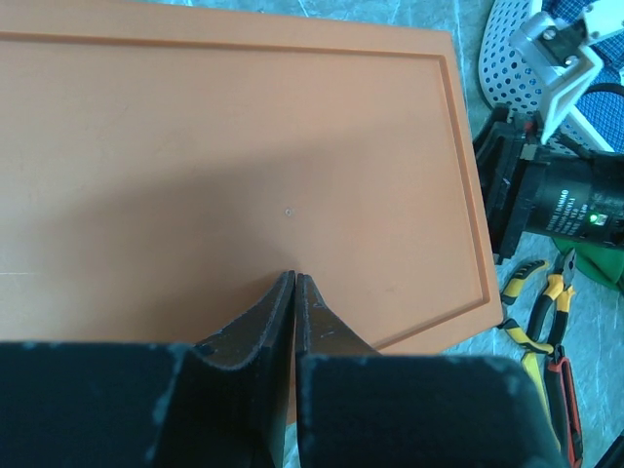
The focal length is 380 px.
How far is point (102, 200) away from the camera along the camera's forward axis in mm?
121

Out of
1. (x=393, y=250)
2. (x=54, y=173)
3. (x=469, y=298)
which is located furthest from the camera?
(x=469, y=298)

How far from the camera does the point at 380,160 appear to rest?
0.592 feet

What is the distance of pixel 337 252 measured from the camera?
164 mm

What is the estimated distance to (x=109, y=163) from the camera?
0.403ft

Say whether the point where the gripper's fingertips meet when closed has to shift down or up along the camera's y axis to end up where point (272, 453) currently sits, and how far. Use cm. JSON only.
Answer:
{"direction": "down", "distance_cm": 2.7}

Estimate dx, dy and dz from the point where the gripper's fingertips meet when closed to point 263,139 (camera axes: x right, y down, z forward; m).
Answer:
(-0.013, -0.056, 0.002)

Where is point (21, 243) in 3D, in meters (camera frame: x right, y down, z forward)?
(-0.084, 0.002, 0.110)

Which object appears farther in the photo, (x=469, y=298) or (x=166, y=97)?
(x=469, y=298)

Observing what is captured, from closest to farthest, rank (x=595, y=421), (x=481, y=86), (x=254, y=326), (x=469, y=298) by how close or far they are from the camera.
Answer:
(x=254, y=326)
(x=469, y=298)
(x=481, y=86)
(x=595, y=421)

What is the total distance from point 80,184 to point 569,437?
1.883 feet

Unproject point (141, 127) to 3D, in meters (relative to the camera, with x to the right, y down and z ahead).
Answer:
(-0.057, -0.037, 0.129)

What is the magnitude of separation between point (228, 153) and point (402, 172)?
0.087 metres

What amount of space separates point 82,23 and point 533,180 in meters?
0.239

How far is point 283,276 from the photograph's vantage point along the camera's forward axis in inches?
5.38

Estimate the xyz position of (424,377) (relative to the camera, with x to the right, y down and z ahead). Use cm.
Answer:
(1.0, 1.2, 3.2)

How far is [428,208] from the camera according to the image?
19.4 cm

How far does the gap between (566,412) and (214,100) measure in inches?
21.15

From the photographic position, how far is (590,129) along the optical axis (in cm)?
38.6

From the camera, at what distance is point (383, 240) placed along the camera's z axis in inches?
6.99

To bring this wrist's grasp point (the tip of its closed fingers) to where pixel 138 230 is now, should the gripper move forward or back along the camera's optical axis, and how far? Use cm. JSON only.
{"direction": "back", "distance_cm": 2.4}

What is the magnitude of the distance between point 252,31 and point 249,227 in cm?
7.8

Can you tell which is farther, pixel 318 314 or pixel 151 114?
pixel 151 114

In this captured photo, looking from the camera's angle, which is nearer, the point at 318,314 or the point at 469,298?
the point at 318,314

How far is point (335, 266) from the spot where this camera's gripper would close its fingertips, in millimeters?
22

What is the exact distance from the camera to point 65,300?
114 millimetres

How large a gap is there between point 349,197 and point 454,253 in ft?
0.234
